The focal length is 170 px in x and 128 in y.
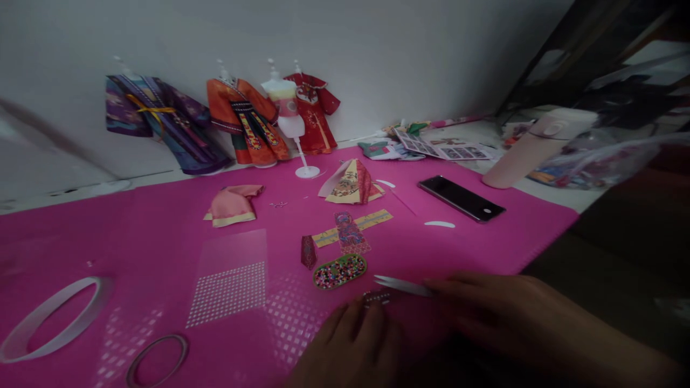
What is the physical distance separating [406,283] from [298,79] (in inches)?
21.73

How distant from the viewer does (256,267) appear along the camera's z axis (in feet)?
0.796

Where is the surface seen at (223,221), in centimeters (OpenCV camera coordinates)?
(-22.2, 5.8, 29.2)

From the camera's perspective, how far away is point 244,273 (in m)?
0.236

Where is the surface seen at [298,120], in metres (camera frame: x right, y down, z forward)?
(-0.097, -0.186, 0.311)

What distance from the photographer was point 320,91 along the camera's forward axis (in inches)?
17.09

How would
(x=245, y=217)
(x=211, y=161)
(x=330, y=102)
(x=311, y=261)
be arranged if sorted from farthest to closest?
(x=330, y=102) → (x=211, y=161) → (x=245, y=217) → (x=311, y=261)

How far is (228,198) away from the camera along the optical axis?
1.058ft

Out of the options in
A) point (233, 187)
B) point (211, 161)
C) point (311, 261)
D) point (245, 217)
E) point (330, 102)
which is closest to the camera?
point (311, 261)

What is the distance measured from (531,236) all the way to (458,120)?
0.752m

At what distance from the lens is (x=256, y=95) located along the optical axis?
0.345 meters

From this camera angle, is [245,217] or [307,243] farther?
[245,217]

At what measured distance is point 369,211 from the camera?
1.092 ft

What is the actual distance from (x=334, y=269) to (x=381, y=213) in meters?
0.152

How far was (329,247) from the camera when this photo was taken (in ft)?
0.884

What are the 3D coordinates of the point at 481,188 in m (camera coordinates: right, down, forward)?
(0.306, -0.025, 0.395)

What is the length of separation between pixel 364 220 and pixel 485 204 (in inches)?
10.23

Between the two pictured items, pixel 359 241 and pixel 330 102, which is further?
pixel 330 102

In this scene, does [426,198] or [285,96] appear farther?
[426,198]

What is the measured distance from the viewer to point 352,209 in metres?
0.335

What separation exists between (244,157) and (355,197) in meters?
0.311

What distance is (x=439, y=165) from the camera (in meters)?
0.486

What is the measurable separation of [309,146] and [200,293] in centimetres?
45.6
